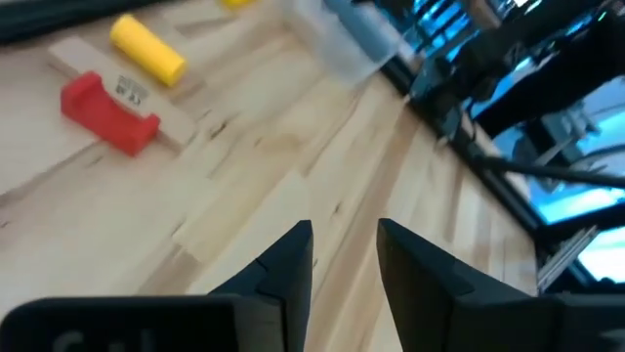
<question>Of the pale wood bar and the red block, which lies nearer to the camera?
A. the red block B. the pale wood bar</question>
<answer>A. the red block</answer>
<question>How much is the width of the yellow cylinder?
A. 1.5 cm B. 3.1 cm</question>
<answer>B. 3.1 cm</answer>
